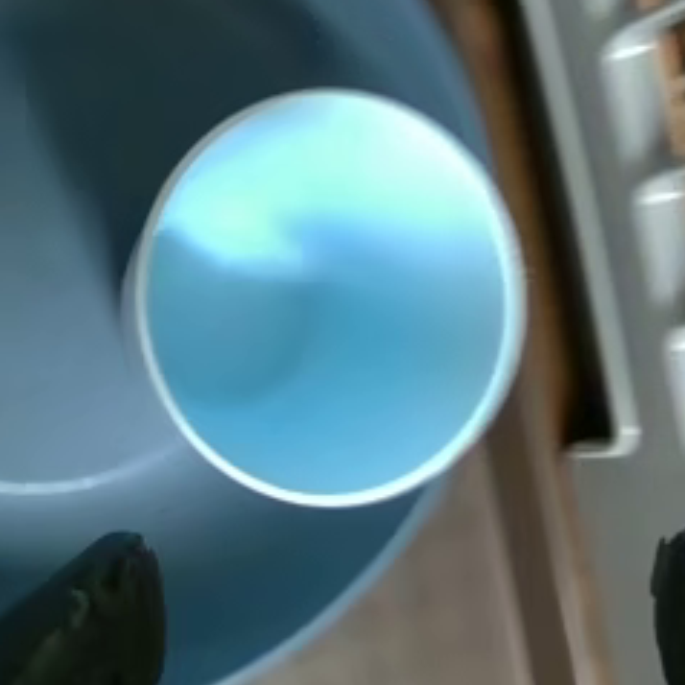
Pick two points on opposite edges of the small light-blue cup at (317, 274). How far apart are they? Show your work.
Real size ≈ 7.7 cm
Edges: (236, 113), (422, 484)
Apparent size = √((422 - 236)² + (484 - 113)²) = 415 px
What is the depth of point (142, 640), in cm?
9.5
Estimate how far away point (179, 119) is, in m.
0.250
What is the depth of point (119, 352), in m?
0.237
